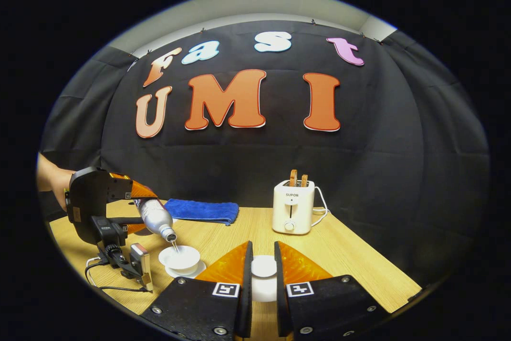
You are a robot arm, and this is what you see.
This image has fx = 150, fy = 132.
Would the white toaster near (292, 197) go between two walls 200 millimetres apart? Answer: Yes
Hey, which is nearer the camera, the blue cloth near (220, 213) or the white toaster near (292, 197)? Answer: The white toaster
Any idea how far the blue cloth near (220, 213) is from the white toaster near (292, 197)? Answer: Approx. 0.315 metres
